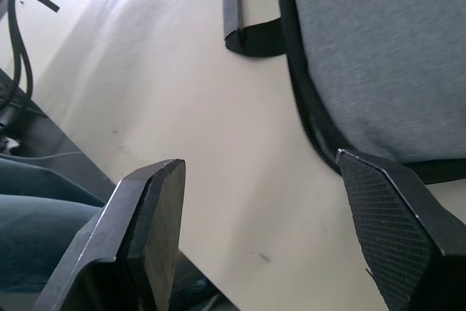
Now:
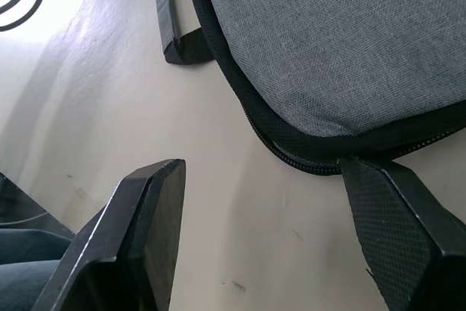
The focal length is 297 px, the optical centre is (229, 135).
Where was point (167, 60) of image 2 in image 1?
[227, 47]
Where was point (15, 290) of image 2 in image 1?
[32, 219]
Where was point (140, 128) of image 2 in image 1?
[190, 103]
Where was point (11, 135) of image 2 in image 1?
[56, 80]
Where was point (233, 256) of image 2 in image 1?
[263, 232]
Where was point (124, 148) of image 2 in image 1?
[172, 118]
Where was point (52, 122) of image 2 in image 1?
[100, 78]
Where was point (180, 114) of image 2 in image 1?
[232, 100]
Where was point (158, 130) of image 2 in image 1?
[208, 109]
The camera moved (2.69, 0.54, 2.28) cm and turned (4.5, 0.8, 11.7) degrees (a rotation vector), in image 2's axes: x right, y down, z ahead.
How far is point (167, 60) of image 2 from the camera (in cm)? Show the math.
Same point in image 1: (227, 47)
Lens distortion: small
With the camera's turn undone = (227, 47) rotated by (-4.5, -0.8, -11.7) degrees = (208, 74)
Shift in x = 208 - 167 = 41 px
Pixels from centre = 208 - 229 = -21 px
Depth = (focal length · move right - pixels from centre · move ahead) / shift = (297 · 2.69 - (-21) · 2.28) / 41 = (798.93 - (-47.88)) / 41 = 846.81 / 41 = 20.7 cm
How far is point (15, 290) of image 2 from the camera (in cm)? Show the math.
Same point in image 1: (32, 219)
Lens distortion: small
With the camera's turn undone = (32, 219) rotated by (-4.5, -0.8, -11.7) degrees = (44, 286)
Shift in x = 44 - 15 = 29 px
Pixels from centre = 44 - 229 = -185 px
Depth = (focal length · move right - pixels from centre · move ahead) / shift = (297 · 2.69 - (-185) · 2.28) / 29 = (798.93 - (-421.8)) / 29 = 1220.73 / 29 = 42.1 cm
